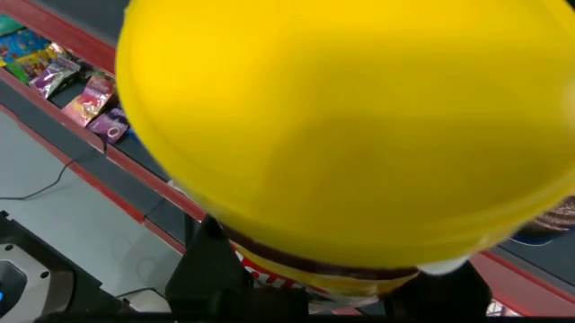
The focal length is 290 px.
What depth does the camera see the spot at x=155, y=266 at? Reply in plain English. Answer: Roughly 110.7 cm from the viewpoint.
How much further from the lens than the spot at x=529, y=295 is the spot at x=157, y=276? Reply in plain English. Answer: 85.5 cm more distance.
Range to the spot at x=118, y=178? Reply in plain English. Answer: Estimated at 119.4 cm.
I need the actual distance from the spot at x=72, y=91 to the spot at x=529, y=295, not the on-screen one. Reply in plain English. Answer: Around 115.8 cm, point to point.
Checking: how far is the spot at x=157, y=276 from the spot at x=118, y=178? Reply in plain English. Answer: About 42.6 cm apart.
